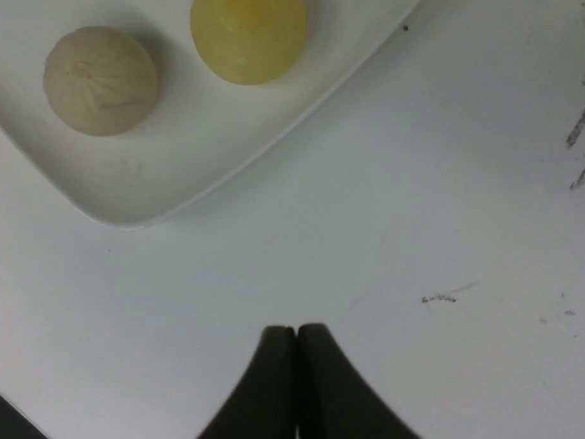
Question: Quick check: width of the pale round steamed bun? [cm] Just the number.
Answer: 5.1

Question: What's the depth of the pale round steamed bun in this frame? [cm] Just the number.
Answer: 26.0

